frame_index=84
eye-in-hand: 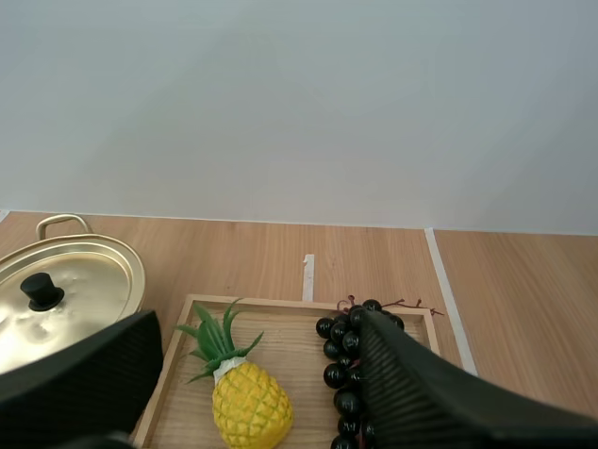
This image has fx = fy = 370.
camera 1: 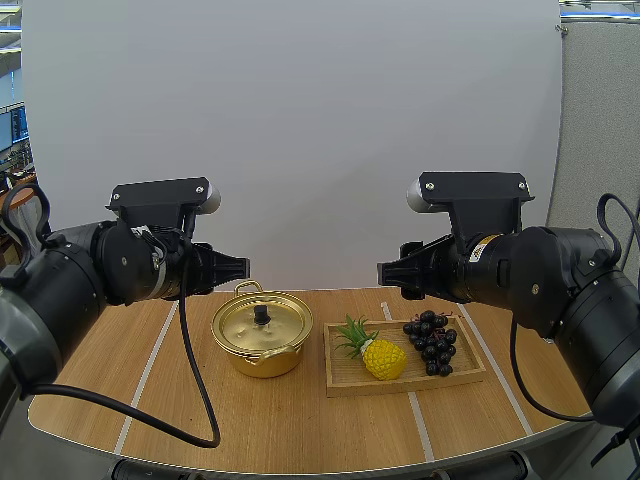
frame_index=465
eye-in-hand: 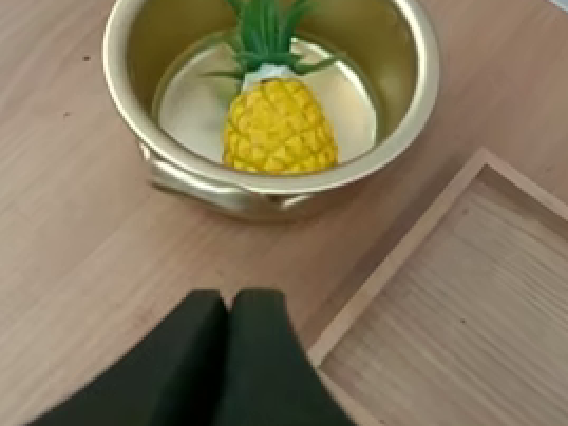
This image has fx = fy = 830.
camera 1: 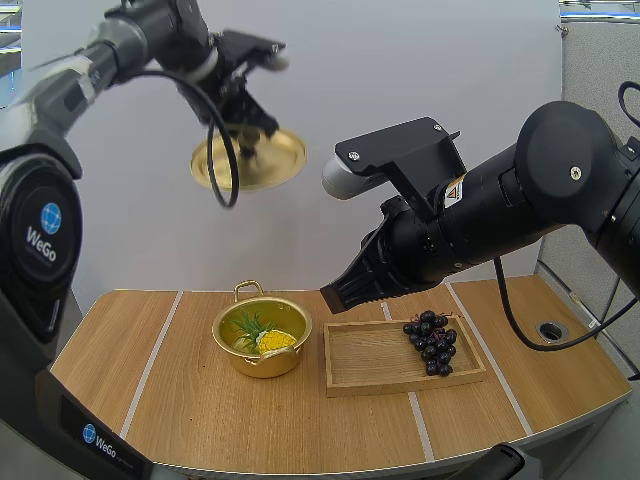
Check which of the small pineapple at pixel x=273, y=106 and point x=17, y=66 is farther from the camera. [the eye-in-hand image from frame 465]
I'd go with point x=17, y=66.
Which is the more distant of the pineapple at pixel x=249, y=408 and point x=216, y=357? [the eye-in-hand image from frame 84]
It's point x=216, y=357.
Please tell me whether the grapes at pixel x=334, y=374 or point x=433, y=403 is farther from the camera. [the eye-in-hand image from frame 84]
The grapes at pixel x=334, y=374 is the farther one.
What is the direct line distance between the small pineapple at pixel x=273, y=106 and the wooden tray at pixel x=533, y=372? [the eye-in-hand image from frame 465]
About 17.8 centimetres, straight-line.
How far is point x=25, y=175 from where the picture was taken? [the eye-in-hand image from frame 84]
Depth: 49.3 centimetres.
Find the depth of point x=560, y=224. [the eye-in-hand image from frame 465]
Roughly 42.7 centimetres from the viewpoint.
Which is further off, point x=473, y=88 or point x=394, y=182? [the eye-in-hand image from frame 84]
That's point x=394, y=182.
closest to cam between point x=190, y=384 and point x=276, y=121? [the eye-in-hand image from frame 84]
Point x=190, y=384, by the look of it.
